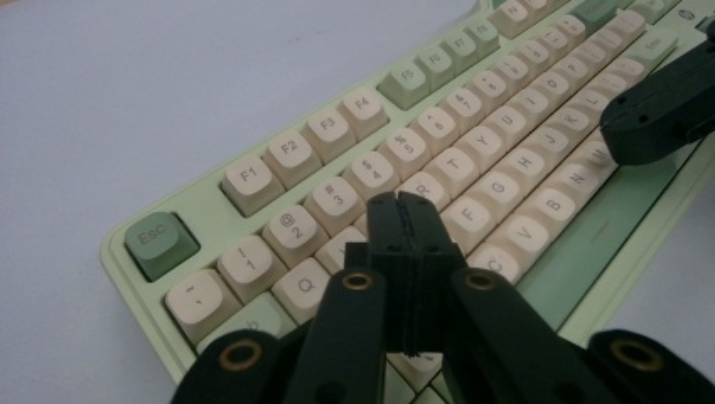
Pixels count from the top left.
At what distance from the camera does the keyboard at (x=473, y=127) appear (cm)? Reply in plain English. Judging by eye, the keyboard at (x=473, y=127) is 15.7cm from the camera.
Taking 40cm as the threshold, is the spot at (x=314, y=76) beyond it from the camera? Reply YES or NO. NO
How far into the scene is the spot at (x=392, y=95), counting from the camera (cm)? Reply in plain English. From the lens, the spot at (x=392, y=95) is about 16.2cm away.
Which sits closer to the camera, the spot at (x=663, y=174) or the spot at (x=135, y=154), in this frame? Reply in plain English. Depth-wise, of the spot at (x=663, y=174) and the spot at (x=135, y=154), the nearer is the spot at (x=663, y=174).
